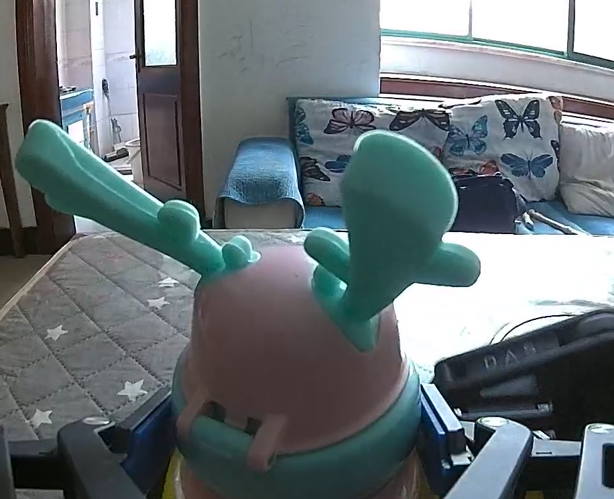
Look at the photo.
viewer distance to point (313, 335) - 10 centimetres
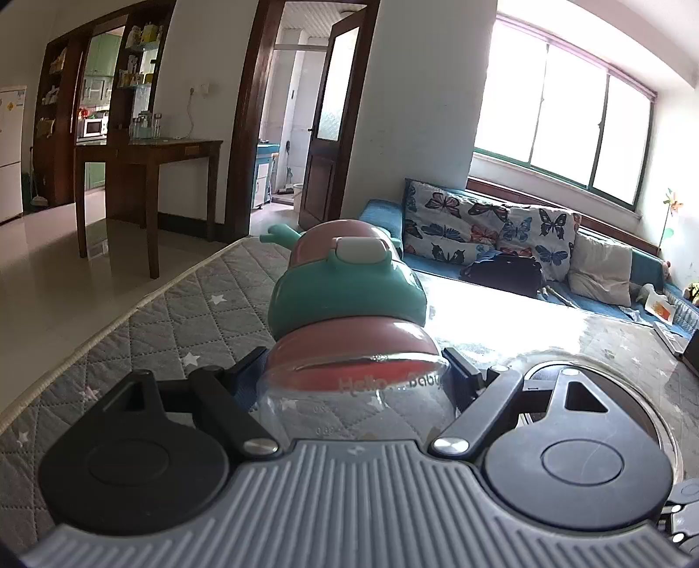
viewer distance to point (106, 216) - 253 centimetres
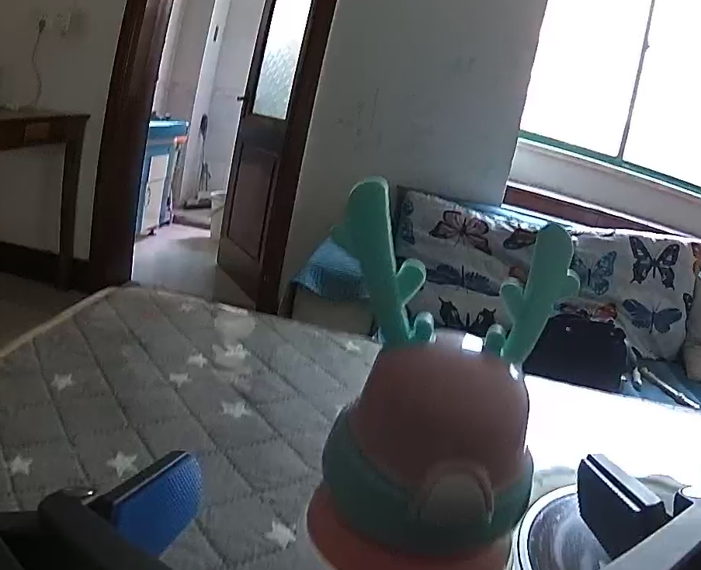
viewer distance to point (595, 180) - 274 centimetres
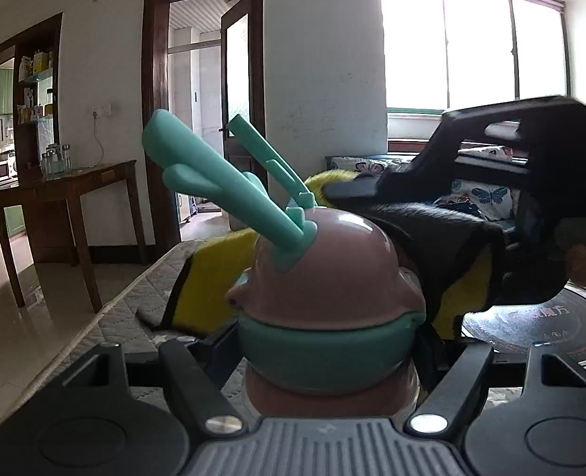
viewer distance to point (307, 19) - 204 centimetres
